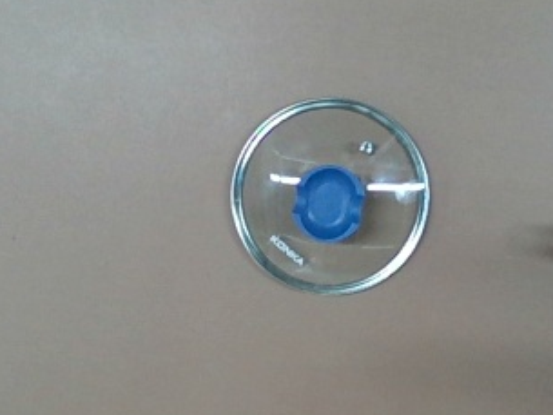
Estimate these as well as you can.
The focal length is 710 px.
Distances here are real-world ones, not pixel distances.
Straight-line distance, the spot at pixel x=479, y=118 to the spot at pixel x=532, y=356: 8.6 inches.
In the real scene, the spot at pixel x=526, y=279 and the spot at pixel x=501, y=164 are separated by 4.2 inches, point to point.
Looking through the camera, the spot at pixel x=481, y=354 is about 24.6 inches away.
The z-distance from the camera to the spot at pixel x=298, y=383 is 25.2 inches.
